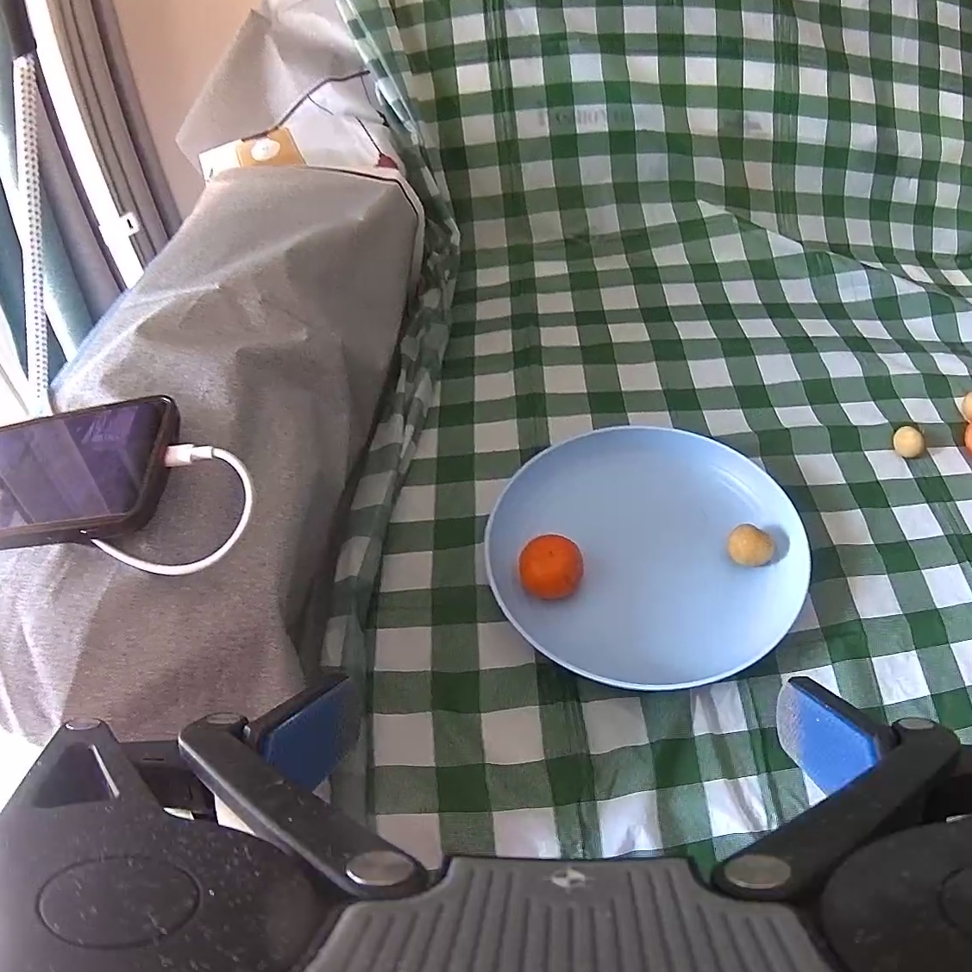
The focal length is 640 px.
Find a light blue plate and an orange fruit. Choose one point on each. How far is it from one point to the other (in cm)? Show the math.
Light blue plate: at (651, 640), depth ≈ 36.6 cm
Orange fruit: at (550, 567), depth ≈ 36.9 cm
Difference in the image plane ≈ 7.2 cm
Depth difference = 36.9 - 36.6 = 0.3 cm
Straight-line distance = √(difference in the image plane² + depth difference²) = √(7.2² + 0.3²) = 7.2 cm
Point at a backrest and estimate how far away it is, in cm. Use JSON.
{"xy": [764, 105], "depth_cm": 55.3}
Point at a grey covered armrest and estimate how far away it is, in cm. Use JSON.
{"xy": [247, 313], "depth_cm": 33.8}
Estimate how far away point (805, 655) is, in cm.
36.2
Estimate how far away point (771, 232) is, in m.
0.59
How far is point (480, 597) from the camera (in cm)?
39.1
